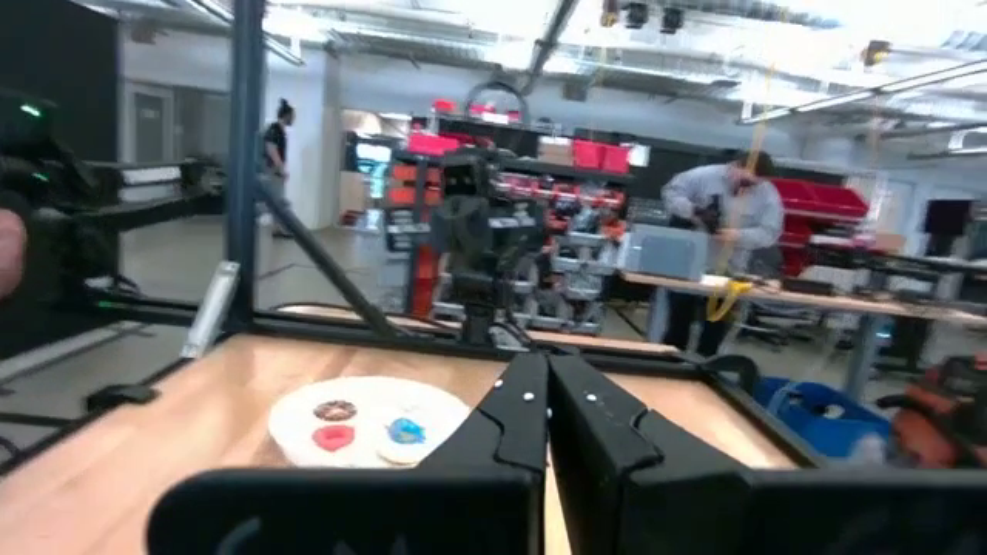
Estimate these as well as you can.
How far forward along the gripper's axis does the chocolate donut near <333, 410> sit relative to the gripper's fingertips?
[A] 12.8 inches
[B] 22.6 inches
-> [A] 12.8 inches
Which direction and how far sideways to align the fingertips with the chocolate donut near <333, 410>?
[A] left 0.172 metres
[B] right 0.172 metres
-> [A] left 0.172 metres
